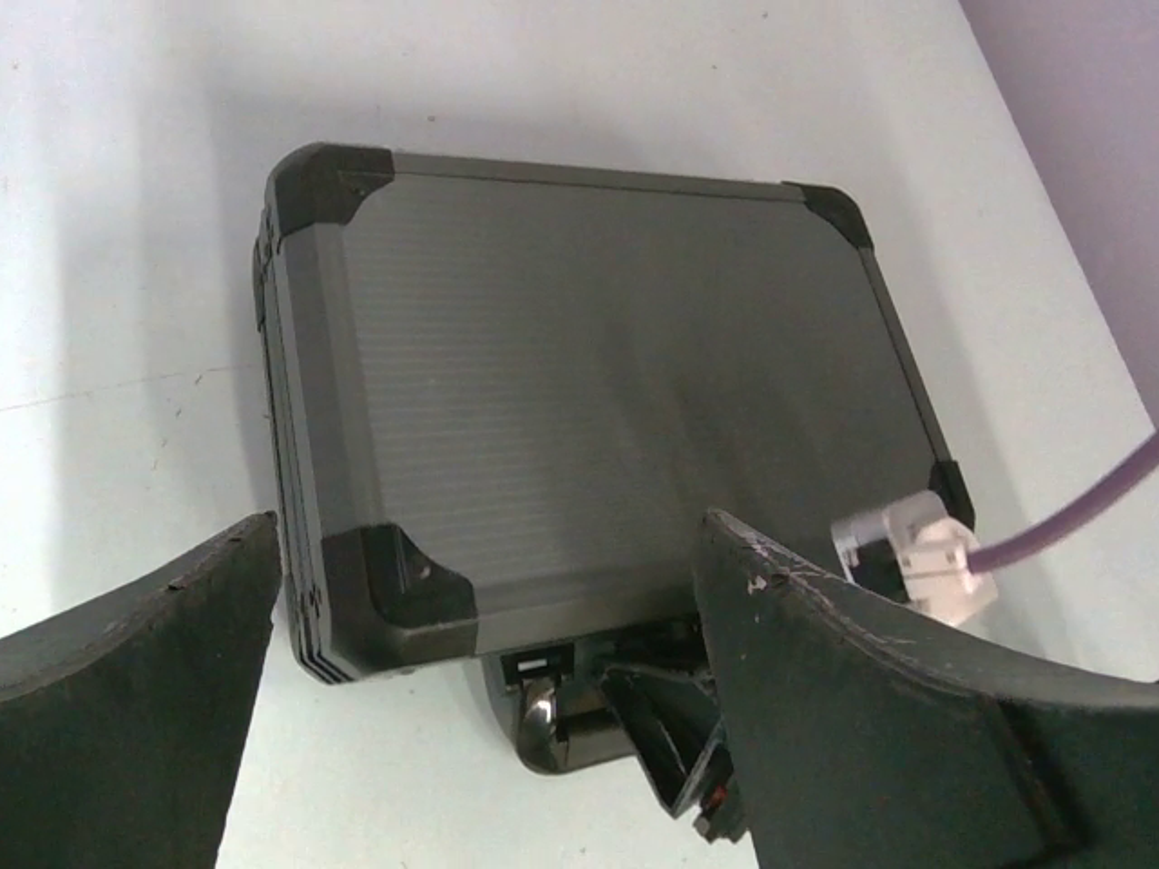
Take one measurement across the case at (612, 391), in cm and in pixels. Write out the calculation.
Physical size ≈ 20.4 cm
Edges: (589, 169), (637, 625)
Size in pixels = √((637 - 589)² + (625 - 169)²) = 459 px
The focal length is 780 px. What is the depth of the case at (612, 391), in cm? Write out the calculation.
Depth = focal length × physical size / size in pixels = 780 × 20.4 / 459 = 34.7 cm
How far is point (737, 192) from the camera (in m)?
0.393
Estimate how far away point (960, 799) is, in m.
0.064
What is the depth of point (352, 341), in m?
0.288
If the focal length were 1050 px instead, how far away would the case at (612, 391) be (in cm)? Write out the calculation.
Depth = focal length × physical size / size in pixels = 1050 × 20.4 / 459 = 46.7 cm
